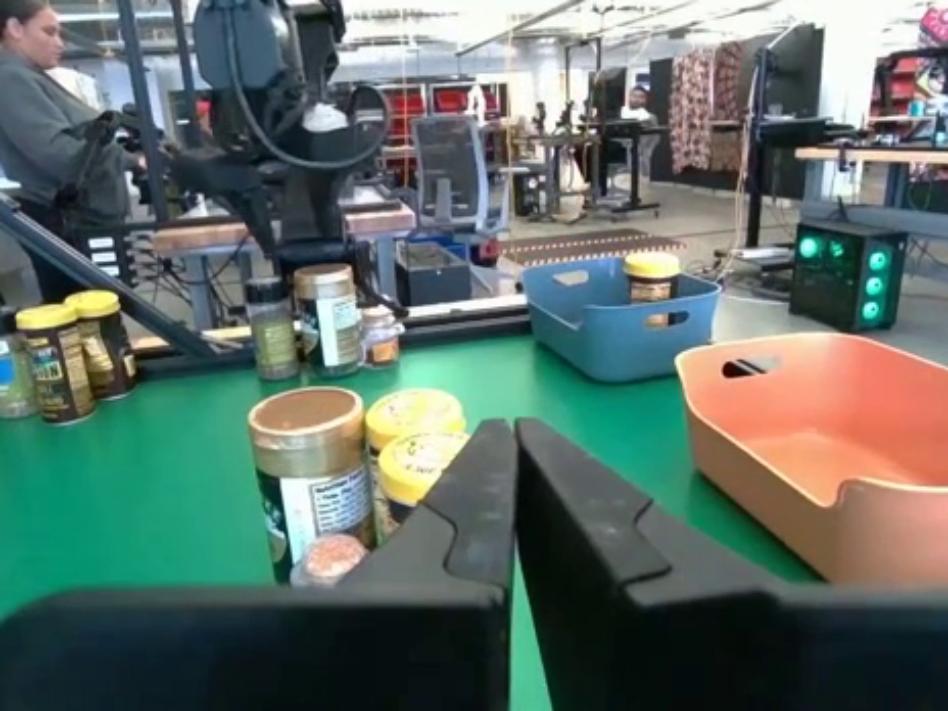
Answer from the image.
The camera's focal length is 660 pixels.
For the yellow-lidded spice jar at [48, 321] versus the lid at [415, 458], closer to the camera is the lid.
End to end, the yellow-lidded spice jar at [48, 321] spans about 4.6 inches.
